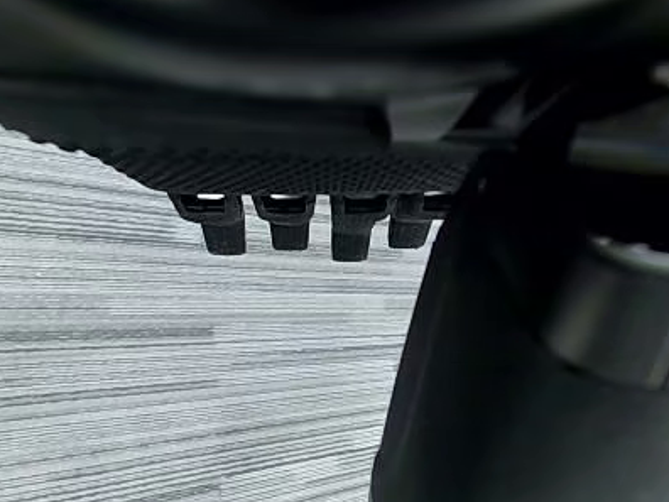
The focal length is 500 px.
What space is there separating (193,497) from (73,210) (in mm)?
385

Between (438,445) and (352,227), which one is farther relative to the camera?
(352,227)

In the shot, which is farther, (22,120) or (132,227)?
(132,227)

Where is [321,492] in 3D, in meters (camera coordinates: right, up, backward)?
(-0.018, -0.357, -0.703)

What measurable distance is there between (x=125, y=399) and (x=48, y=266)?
179 millimetres

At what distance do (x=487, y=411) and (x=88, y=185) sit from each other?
66.2 cm

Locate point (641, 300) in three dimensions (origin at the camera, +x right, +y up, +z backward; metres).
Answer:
(0.025, -0.004, -0.043)

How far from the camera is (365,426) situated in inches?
30.52

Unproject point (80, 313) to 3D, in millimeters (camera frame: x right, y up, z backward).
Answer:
(-300, -73, -577)

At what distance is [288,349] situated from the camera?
72.7 cm

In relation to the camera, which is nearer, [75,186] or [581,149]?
[581,149]

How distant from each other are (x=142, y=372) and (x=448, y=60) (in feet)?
2.053

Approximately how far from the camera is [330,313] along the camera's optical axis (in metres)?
0.786

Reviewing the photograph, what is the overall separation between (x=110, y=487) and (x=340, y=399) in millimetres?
351

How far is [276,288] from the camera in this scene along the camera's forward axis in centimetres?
73.8

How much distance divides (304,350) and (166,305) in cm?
21.7

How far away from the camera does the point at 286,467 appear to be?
679 millimetres

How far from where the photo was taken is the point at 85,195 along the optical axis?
619mm

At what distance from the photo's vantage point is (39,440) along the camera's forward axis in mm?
514

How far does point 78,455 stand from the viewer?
1.747 feet

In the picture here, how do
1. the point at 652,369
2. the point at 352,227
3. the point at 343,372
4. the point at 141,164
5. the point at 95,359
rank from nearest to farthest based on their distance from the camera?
the point at 652,369 → the point at 141,164 → the point at 352,227 → the point at 95,359 → the point at 343,372

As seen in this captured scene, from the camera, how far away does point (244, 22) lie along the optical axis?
0.045m

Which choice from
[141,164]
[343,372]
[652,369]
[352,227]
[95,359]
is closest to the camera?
[652,369]
